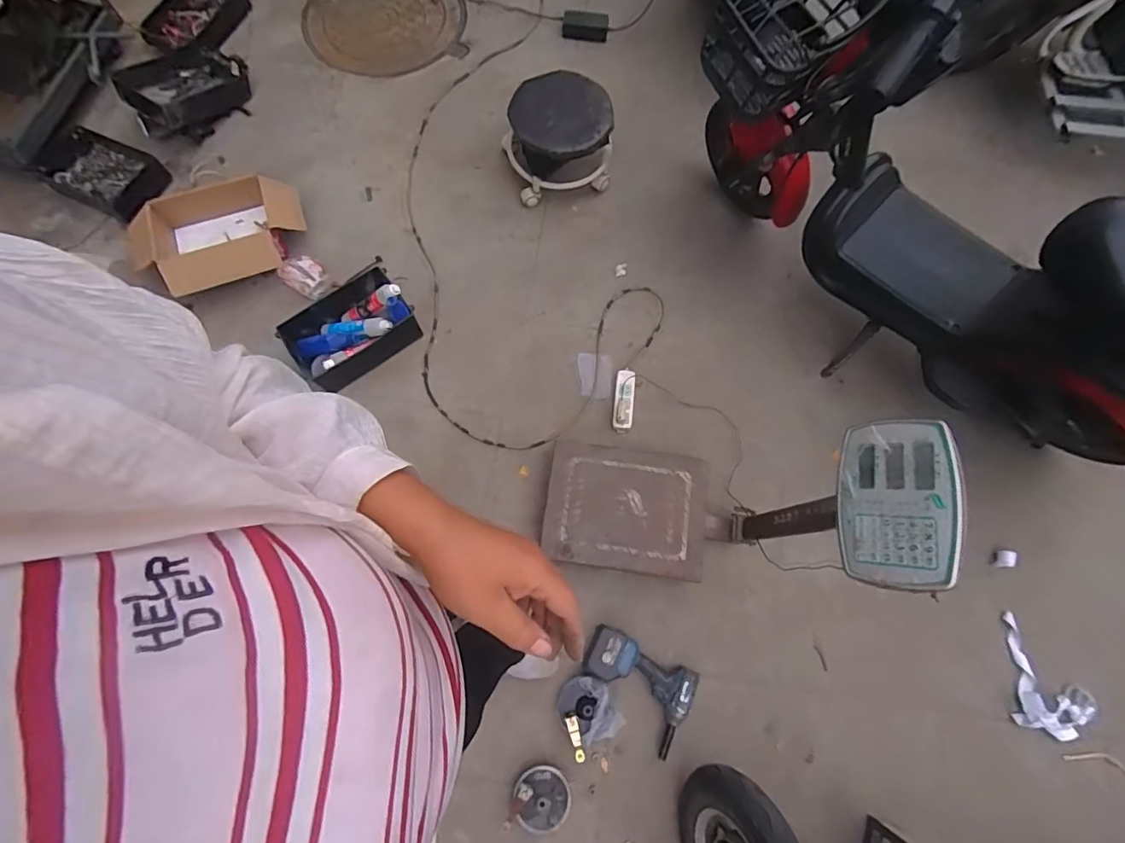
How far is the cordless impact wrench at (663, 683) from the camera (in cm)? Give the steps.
Opposite edges: (584, 657), (688, 715)
Physical span parallel to the image plane ~ 28.3 cm
Span in the image = sqrt((688 - 584)**2 + (715 - 657)**2) = 119 px
Focal length ~ 500 px
Distance = focal length * physical span / span in the image = 500 * 28.3 / 119 = 118.9 cm
